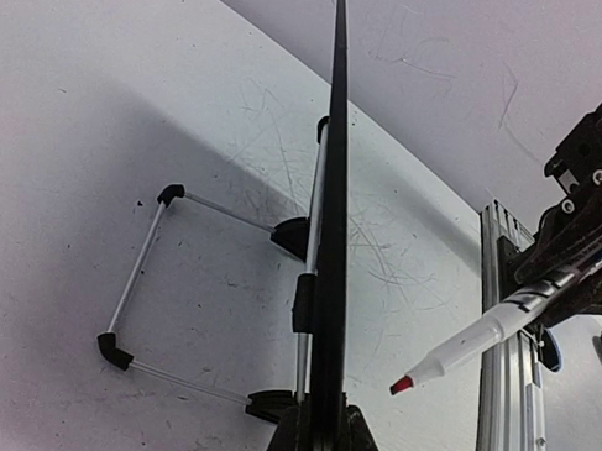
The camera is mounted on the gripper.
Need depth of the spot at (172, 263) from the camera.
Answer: 30.2cm.
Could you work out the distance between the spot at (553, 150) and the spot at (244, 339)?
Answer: 63.4cm.
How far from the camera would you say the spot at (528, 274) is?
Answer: 11.5cm.
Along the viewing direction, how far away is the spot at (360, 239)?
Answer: 45.5cm.
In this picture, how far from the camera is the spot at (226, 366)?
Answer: 27.3cm.
